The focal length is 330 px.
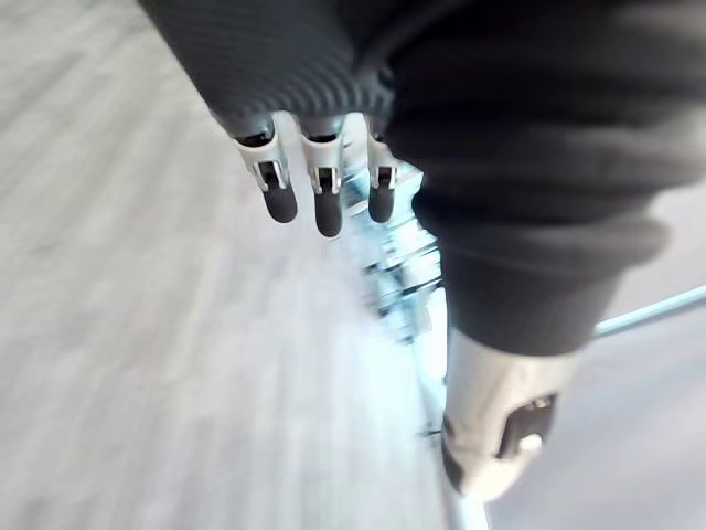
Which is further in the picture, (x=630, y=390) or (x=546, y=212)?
(x=630, y=390)

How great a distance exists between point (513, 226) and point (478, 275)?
1.4 cm

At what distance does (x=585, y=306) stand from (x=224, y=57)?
9.4 centimetres

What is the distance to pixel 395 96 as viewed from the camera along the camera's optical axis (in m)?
0.07

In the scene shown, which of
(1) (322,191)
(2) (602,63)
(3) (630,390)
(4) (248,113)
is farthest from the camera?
(3) (630,390)

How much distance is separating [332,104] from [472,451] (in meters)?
0.11

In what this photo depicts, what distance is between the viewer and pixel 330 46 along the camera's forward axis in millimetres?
65

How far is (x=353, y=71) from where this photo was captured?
0.07 meters

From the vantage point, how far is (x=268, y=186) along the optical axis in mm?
149

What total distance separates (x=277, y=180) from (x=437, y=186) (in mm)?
98

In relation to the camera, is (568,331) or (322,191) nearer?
(568,331)

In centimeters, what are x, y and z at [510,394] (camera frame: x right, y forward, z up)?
(3.9, 8.9, -3.2)

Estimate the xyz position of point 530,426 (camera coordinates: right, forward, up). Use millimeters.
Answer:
(49, 98, -44)

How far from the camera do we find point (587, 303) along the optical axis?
0.214 feet

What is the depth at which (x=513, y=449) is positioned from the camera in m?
0.10

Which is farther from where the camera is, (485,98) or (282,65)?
(282,65)

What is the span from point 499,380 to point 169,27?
0.382 ft

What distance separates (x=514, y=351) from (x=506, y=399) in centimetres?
2.3

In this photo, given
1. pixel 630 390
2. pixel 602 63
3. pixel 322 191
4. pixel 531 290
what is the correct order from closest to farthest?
pixel 602 63 → pixel 531 290 → pixel 322 191 → pixel 630 390

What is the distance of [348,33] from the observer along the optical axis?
2.41 inches

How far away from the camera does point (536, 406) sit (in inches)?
3.64

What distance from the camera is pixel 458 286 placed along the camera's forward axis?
0.249ft

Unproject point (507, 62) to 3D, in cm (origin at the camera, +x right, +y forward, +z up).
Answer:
(2.0, 4.7, 3.0)
